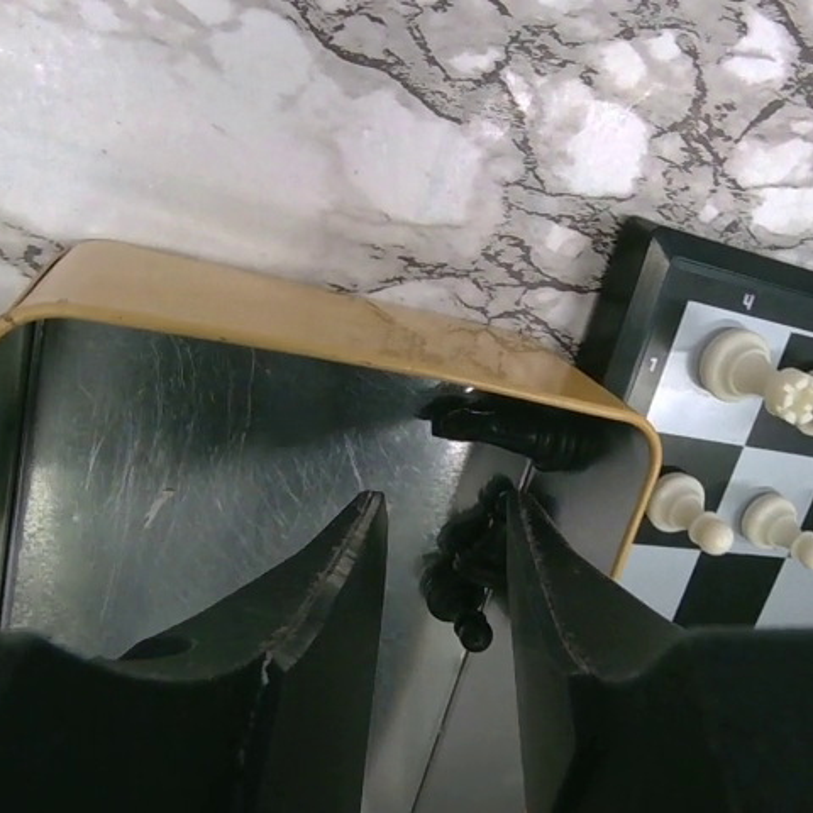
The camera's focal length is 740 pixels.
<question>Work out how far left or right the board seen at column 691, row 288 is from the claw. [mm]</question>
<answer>Right: 56 mm</answer>
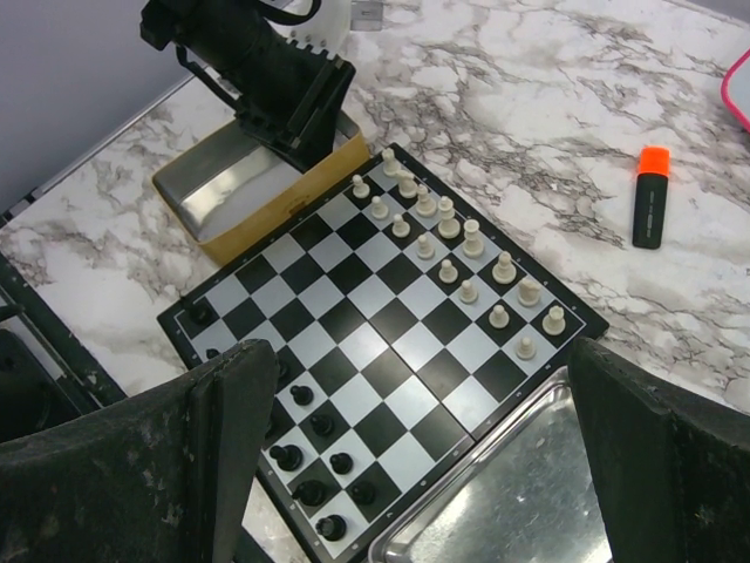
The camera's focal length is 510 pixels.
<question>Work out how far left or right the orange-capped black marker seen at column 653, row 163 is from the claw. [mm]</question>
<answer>Right: 207 mm</answer>
